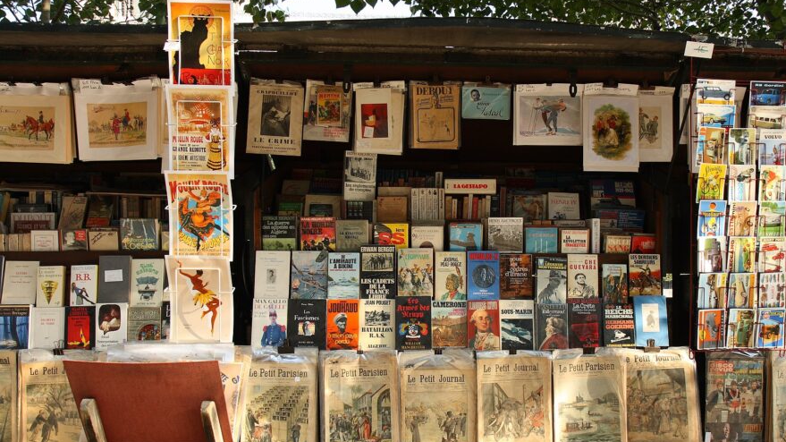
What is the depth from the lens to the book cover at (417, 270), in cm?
452.0
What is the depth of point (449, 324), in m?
4.47
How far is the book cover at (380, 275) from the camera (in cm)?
451.6
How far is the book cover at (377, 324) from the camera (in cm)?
445.3
